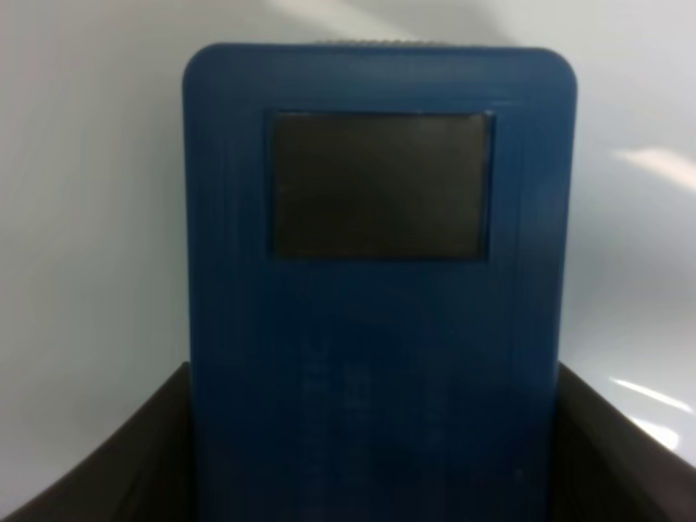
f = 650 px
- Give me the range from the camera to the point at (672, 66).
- 13.6 cm
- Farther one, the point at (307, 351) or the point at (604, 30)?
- The point at (604, 30)
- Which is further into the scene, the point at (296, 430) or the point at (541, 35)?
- The point at (541, 35)
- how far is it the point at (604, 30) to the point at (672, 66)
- 1.6 cm
